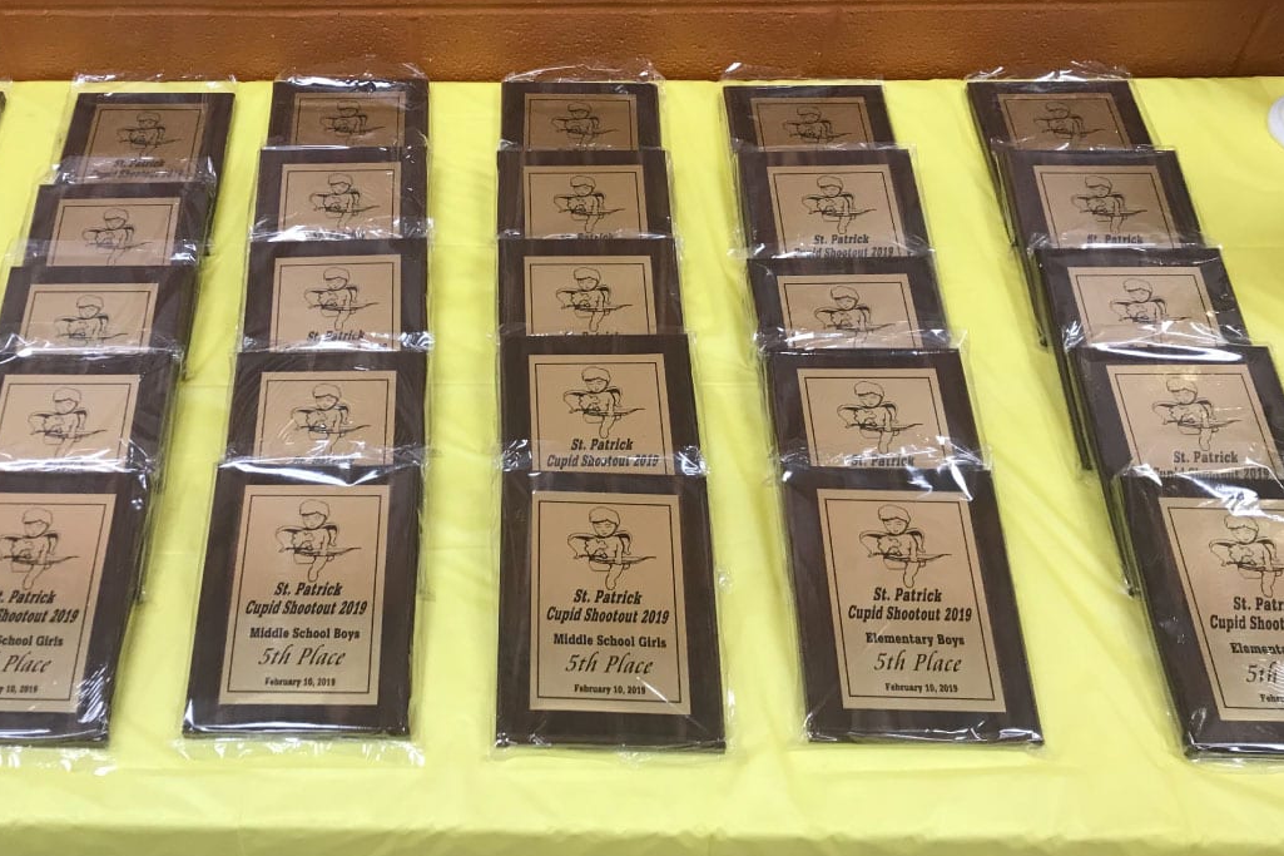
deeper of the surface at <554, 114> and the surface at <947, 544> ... the surface at <554, 114>
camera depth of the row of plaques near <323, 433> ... 4.1 feet
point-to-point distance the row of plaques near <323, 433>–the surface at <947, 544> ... 1.6 feet
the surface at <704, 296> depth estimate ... 4.5 feet
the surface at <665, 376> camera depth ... 4.2 feet
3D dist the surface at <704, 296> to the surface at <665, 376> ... 0.4 feet
